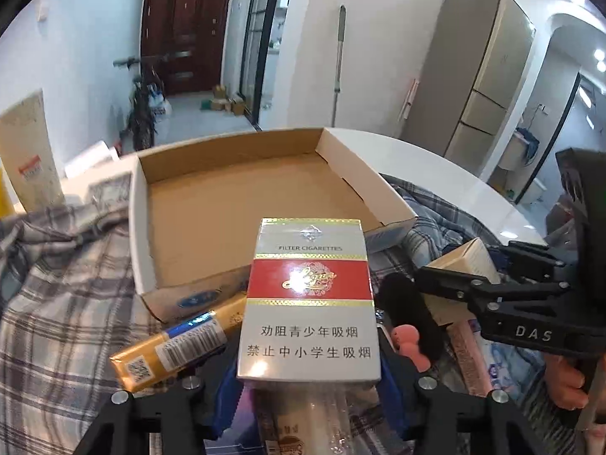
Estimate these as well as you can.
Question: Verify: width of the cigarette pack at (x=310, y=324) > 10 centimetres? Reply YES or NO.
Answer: NO

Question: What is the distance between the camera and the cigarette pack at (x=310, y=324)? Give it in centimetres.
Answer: 9.8

